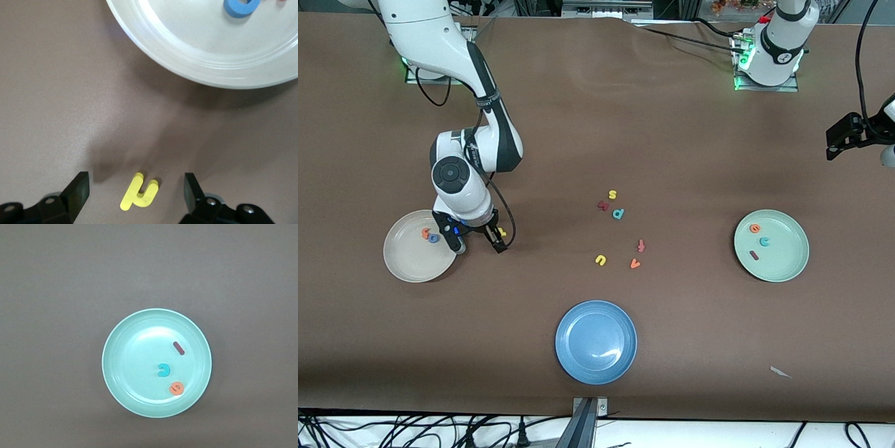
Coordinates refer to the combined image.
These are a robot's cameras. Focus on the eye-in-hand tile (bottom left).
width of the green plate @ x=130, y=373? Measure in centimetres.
19.8 cm
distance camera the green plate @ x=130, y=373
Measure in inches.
22.4 in
